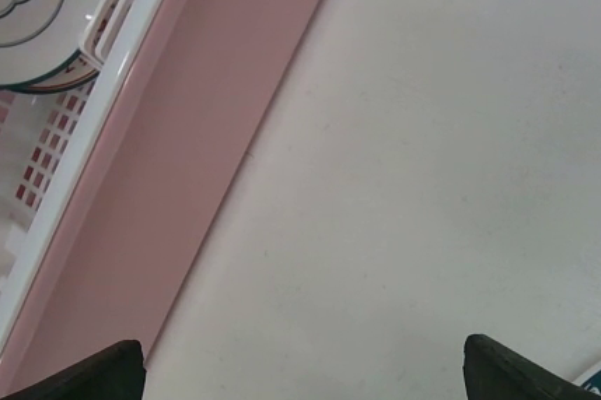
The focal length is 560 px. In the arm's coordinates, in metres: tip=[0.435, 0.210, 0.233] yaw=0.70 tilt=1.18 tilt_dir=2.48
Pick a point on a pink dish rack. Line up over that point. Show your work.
Pink dish rack: pixel (41, 224)
Spot straight below the gripper: (468, 387)
Error right in the image ~ -0.186 m
Error up in the image ~ 0.085 m
Image right, in the arm's axes = (cos(yaw), sin(yaw)) = (cos(0.70), sin(0.70)) = (0.765, 0.644)
Image up, in the arm's axes = (-sin(yaw), cos(yaw)) = (-0.644, 0.765)
Move = error right * image right + error up * image up = -0.186 * (0.765, 0.644) + 0.085 * (-0.644, 0.765) = (-0.197, -0.055) m
New position = tip + move = (0.435, 0.210) + (-0.197, -0.055) = (0.238, 0.155) m
Length of the move = sqrt((-0.197)**2 + (-0.055)**2) = 0.205 m
Lined up before the move (within 0.02 m)? 0.205 >= 0.02, so no
